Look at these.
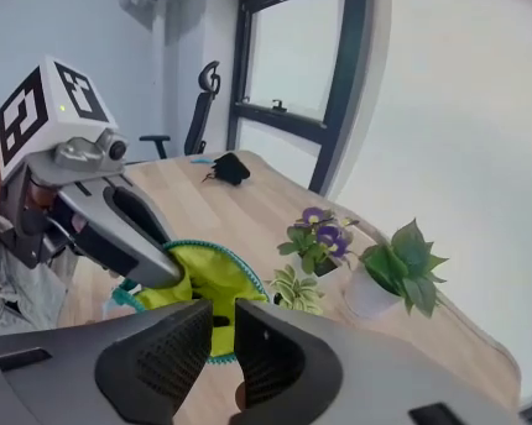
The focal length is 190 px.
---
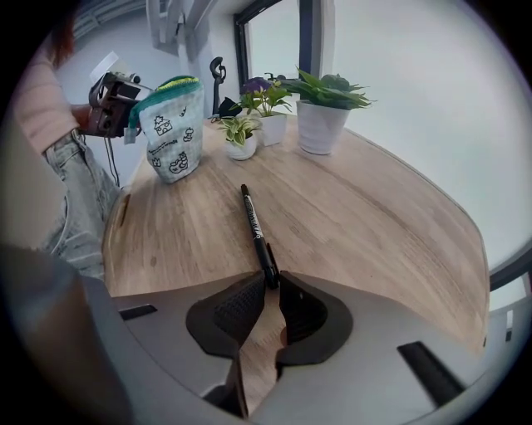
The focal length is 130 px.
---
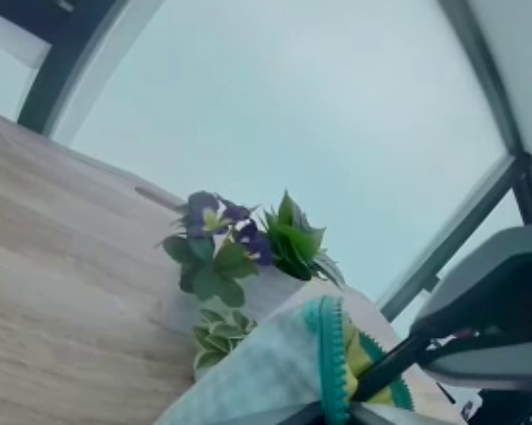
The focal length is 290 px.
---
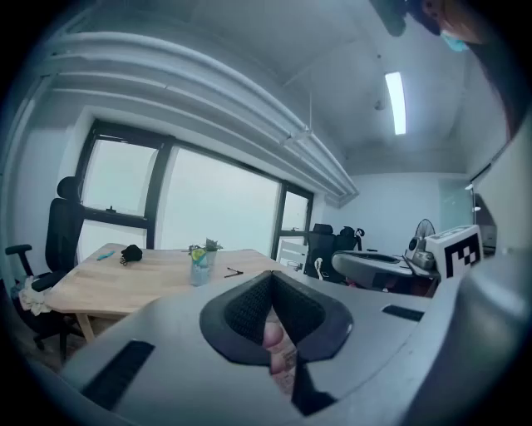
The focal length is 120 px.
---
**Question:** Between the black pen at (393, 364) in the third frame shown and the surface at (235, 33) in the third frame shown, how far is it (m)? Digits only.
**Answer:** 0.91

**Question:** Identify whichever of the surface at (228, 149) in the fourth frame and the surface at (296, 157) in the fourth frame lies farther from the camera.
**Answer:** surface at (296, 157) in the fourth frame

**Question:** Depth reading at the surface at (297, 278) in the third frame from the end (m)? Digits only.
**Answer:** 0.09

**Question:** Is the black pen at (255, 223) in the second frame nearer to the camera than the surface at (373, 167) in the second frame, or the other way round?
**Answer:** black pen at (255, 223) in the second frame

